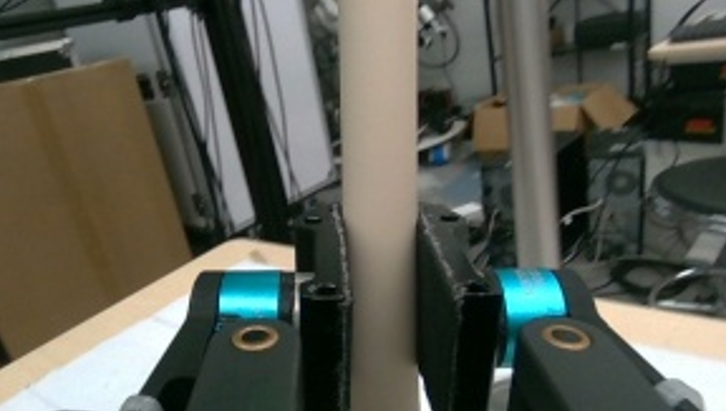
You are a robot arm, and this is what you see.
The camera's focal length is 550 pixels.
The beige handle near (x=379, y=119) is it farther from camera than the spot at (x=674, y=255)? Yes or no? No.
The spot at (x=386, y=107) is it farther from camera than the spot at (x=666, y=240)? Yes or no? No.
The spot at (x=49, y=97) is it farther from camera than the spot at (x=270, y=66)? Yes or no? No.
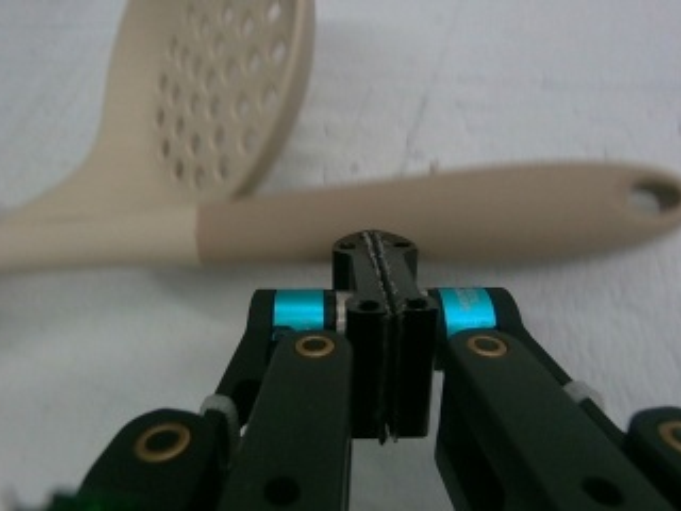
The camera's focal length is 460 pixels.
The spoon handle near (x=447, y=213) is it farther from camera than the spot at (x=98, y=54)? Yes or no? No.
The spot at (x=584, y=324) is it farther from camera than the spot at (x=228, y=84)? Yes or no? No.
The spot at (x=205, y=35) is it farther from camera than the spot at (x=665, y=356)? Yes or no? Yes.
